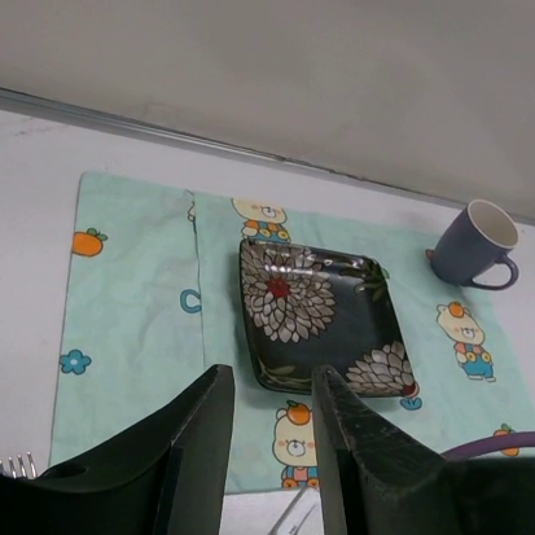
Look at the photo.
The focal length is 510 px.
**Give the lateral move that would center the gripper on the dark square flower plate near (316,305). [mm] Leave out the unit. Use signs: + is right.**
38

**Is the cloth near (154,307) less than 730 millimeters from where the fingers end? Yes or no?**
yes

